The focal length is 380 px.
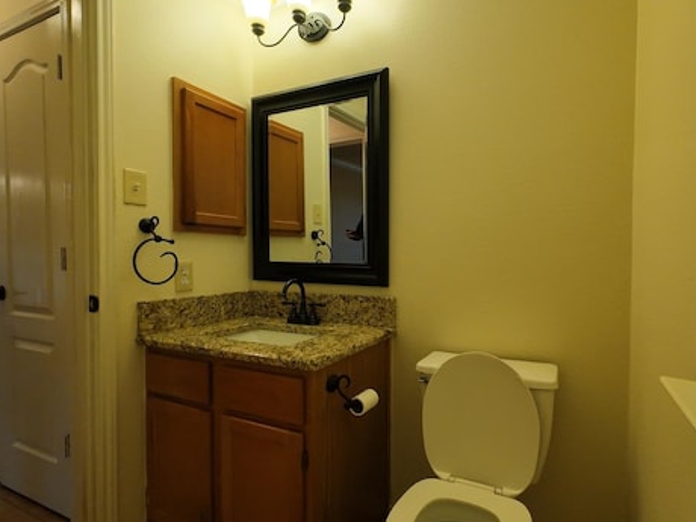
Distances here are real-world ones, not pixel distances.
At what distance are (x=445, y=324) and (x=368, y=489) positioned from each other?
0.69 m

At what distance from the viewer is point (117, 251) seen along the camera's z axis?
4.80 ft

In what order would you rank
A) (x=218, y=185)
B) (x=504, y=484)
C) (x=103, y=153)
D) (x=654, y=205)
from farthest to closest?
1. (x=218, y=185)
2. (x=103, y=153)
3. (x=504, y=484)
4. (x=654, y=205)

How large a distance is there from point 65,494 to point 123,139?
4.84ft

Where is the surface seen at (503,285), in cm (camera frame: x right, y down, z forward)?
(59, 9, 135)

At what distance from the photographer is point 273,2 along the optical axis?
5.87 feet

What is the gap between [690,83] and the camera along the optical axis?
0.69 meters

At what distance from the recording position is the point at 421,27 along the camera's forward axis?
4.97 feet

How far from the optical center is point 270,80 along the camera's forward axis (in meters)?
1.91

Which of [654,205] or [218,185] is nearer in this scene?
[654,205]

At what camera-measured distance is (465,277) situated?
1.43m

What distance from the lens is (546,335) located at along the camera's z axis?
1272 millimetres

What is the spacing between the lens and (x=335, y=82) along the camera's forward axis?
1682mm

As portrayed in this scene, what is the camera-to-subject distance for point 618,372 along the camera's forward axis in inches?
45.6

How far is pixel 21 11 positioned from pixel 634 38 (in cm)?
241

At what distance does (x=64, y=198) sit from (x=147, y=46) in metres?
0.68

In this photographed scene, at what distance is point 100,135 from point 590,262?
1734 millimetres

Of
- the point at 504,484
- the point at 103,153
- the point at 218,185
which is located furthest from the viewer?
the point at 218,185

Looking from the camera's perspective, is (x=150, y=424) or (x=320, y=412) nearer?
(x=320, y=412)

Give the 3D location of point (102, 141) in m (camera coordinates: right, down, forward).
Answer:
(-0.82, -0.41, 1.41)

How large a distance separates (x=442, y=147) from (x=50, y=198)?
63.6 inches

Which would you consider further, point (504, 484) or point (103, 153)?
point (103, 153)

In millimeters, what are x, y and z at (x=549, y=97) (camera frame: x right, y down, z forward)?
(728, -579, 1264)
